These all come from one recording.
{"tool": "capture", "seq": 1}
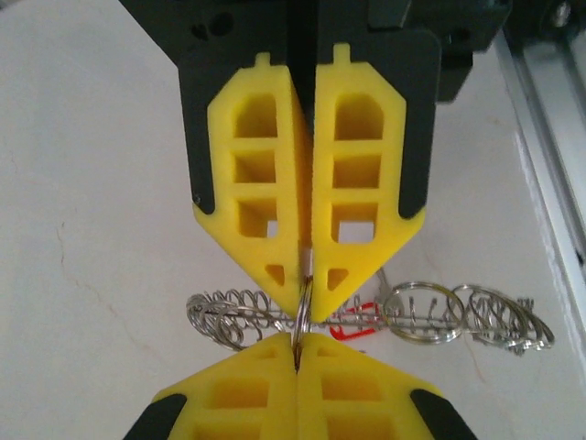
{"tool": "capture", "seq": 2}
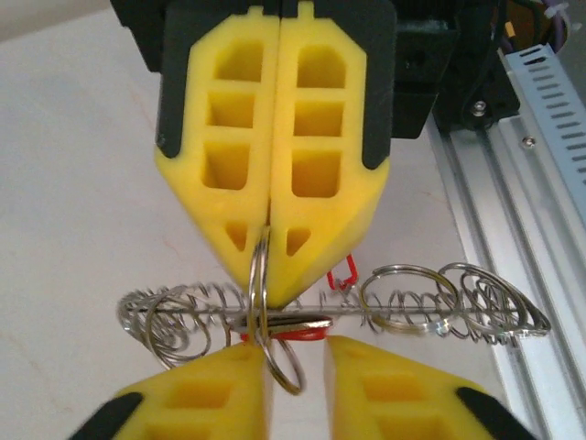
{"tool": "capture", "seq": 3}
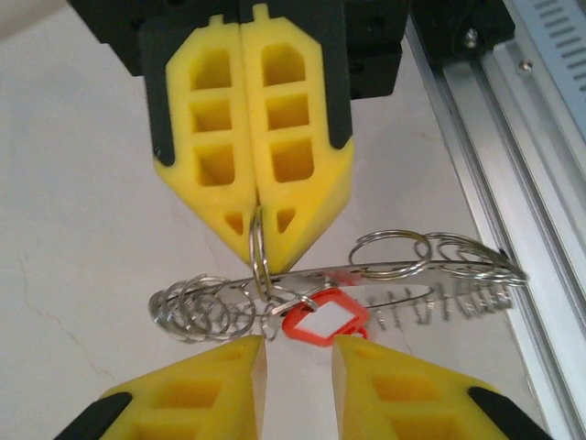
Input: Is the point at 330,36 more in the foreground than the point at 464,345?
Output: Yes.
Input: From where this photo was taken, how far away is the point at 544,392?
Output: 22.7 centimeters.
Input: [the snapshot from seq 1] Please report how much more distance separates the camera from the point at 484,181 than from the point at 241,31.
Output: 18.9 centimeters.
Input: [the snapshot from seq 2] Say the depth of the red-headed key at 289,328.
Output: 8.8 centimeters.
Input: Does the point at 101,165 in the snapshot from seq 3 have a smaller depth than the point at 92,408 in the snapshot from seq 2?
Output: No.
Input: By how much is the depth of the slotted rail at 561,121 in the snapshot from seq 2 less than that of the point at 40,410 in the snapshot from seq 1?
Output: 6.1 centimeters.
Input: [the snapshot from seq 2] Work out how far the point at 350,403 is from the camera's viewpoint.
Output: 6.0 centimeters.
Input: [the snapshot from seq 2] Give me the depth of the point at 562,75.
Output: 32.2 centimeters.
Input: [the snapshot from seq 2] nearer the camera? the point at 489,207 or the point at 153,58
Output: The point at 153,58.
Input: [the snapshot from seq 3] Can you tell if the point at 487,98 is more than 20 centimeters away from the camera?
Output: Yes.
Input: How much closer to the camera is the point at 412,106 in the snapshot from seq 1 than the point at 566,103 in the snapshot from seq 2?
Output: 23.5 centimeters.
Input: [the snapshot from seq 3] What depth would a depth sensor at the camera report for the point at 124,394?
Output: 6.4 centimeters.
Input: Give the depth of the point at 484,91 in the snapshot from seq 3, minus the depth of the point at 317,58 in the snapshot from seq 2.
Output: 21.6 centimeters.
